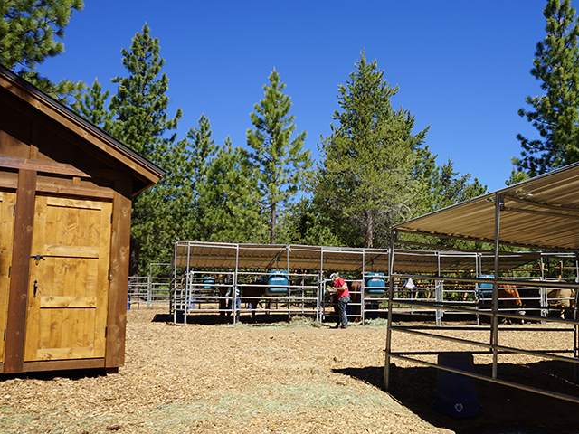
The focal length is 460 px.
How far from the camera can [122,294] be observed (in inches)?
284

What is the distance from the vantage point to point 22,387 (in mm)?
6181

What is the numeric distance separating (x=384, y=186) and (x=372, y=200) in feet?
3.63

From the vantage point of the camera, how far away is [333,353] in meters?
9.46

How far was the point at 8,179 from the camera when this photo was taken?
6.62 metres

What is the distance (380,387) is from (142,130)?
25330 mm

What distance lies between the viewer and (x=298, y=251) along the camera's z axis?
56.8 feet

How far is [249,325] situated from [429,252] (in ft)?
21.8

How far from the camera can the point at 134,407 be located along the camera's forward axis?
5644mm

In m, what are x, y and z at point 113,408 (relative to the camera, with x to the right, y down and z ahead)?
(-2.14, 2.32, 5.58)

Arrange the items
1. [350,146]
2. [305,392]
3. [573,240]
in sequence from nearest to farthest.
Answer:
[305,392]
[573,240]
[350,146]

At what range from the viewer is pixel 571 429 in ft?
18.8

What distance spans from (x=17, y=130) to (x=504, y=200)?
683 centimetres

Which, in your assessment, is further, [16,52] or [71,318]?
[16,52]

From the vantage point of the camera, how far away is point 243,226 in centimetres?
2903

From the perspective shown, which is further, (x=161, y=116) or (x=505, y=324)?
(x=161, y=116)

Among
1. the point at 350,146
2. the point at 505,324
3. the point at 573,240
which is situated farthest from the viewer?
the point at 350,146

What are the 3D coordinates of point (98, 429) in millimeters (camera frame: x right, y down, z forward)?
(-2008, 2236, 4825)

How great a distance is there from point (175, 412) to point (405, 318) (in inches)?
600

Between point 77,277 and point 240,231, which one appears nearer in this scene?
point 77,277

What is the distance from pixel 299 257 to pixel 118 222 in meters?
11.8

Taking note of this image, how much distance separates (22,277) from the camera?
6.59 metres

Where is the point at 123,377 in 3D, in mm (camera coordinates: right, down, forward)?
(-2526, 2444, 6994)
